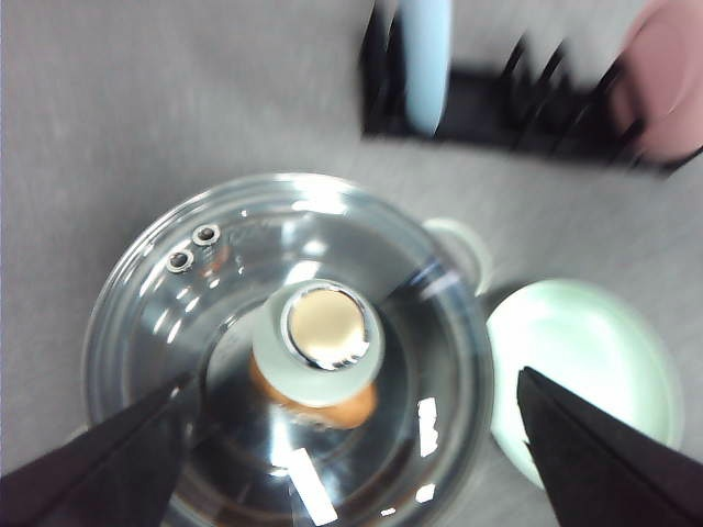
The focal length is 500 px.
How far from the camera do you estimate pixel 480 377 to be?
0.33m

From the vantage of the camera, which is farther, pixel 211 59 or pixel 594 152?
pixel 594 152

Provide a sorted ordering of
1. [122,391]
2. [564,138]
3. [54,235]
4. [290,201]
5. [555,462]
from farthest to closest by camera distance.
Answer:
[564,138] > [54,235] > [290,201] > [122,391] > [555,462]

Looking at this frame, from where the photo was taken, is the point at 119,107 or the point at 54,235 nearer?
the point at 54,235

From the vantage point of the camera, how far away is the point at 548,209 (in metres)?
0.58

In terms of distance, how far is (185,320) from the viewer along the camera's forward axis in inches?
14.24

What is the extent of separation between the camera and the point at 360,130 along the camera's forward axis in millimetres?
566

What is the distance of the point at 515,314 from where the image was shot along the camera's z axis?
50.1 centimetres

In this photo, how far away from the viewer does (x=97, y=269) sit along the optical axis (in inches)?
17.12

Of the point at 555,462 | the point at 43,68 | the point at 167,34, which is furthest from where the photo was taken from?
the point at 167,34

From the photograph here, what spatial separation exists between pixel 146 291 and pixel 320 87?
359 mm

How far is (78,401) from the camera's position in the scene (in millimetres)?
393

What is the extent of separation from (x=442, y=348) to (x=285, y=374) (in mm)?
143

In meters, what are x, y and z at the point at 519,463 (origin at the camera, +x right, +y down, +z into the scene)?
(0.135, 0.177, 0.441)

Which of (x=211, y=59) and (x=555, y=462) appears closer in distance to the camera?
(x=555, y=462)

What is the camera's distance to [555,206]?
23.13 inches

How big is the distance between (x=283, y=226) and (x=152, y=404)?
267 mm

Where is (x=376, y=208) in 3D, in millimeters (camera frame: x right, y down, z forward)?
(7, -39, 352)

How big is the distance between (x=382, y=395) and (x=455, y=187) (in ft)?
0.87

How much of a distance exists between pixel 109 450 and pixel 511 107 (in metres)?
0.60

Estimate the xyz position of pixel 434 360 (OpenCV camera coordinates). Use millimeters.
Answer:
(52, 75, 379)

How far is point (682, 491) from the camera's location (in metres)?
0.07

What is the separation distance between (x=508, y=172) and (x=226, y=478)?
44.2 cm
